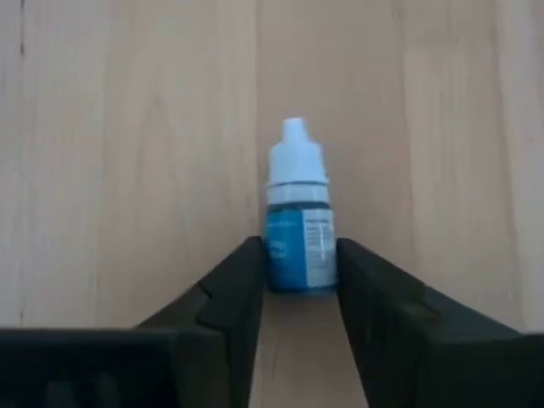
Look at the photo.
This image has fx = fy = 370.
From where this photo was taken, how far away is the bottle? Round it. approx. 4 in
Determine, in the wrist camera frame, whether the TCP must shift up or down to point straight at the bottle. up
